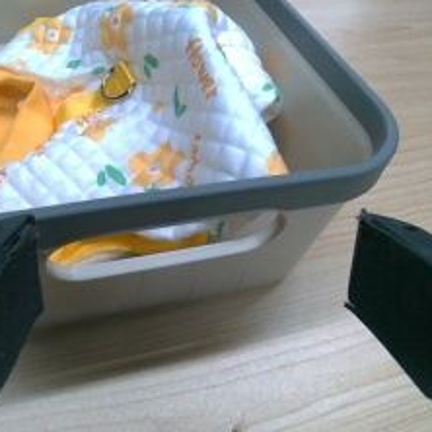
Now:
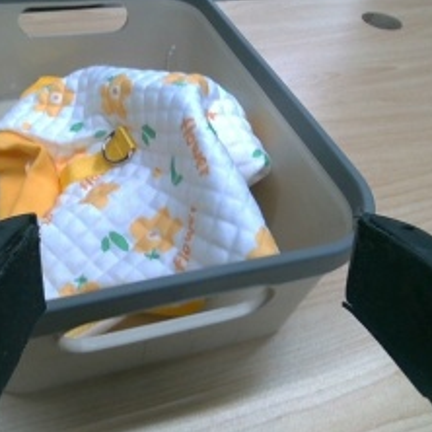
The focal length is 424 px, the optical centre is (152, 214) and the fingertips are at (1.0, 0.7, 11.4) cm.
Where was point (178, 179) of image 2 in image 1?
[181, 110]
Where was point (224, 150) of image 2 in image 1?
[234, 73]
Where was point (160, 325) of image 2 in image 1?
[159, 257]
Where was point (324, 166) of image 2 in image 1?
[342, 99]
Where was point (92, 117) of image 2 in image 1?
[90, 53]
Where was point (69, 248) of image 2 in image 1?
[61, 180]
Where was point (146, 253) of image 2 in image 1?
[145, 188]
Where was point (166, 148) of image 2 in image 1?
[169, 77]
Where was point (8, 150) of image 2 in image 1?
out of view
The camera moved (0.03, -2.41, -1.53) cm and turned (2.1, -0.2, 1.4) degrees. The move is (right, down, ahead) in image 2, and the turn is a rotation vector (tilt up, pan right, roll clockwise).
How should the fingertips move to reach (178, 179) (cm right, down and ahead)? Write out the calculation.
Match in image 1: (181, 110)
Lens distortion: small
Corrected for the turn = (181, 110) rotated by (-2.1, 0.2, -1.4) degrees = (180, 126)
Parallax in y = 126 - 179 = -53 px
Pixels from centre = 126 - 214 = -88 px
Depth = (focal length * move down - pixels from centre * move ahead) / parallax = (424 * (-2.41) - (-88) * (-1.53)) / (-53) = (-1021.84 - 134.64) / (-53) = -1156.48 / (-53) = 21.8 cm
Right of the camera = (x - centre x) * depth / focal length = (178 - 152) * 21.8 / 424 = 1.3 cm
Down from the camera = (y - centre y) * depth / focal length = (179 - 214) * 21.8 / 424 = -1.8 cm
Offset = (right, down, depth) - fingertips = (1.3, -1.8, 21.8) - (1.0, 0.7, 11.4) = (0.3, -2.5, 10.4) cm
If I closed now, would that point be between the fingertips? no
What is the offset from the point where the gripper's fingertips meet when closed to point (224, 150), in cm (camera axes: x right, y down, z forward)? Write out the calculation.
Match in image 1: (234, 73)
Lens distortion: small
Corrected for the turn = (234, 73) rotated by (-2.1, 0.2, -1.4) degrees = (231, 88)
Parallax in y = 88 - 150 = -62 px
Pixels from centre = 88 - 214 = -126 px
Depth = (focal length * move down - pixels from centre * move ahead) / parallax = (424 * (-2.41) - (-126) * (-1.53)) / (-62) = (-1021.84 - 192.78) / (-62) = -1214.62 / (-62) = 19.6 cm
Right of the camera = (x - centre x) * depth / focal length = (224 - 152) * 19.6 / 424 = 3.3 cm
Down from the camera = (y - centre y) * depth / focal length = (150 - 214) * 19.6 / 424 = -3.0 cm
Offset = (right, down, depth) - fingertips = (3.3, -3.0, 19.6) - (1.0, 0.7, 11.4) = (2.3, -3.7, 8.2) cm
If I closed now, would that point be between the fingertips? no
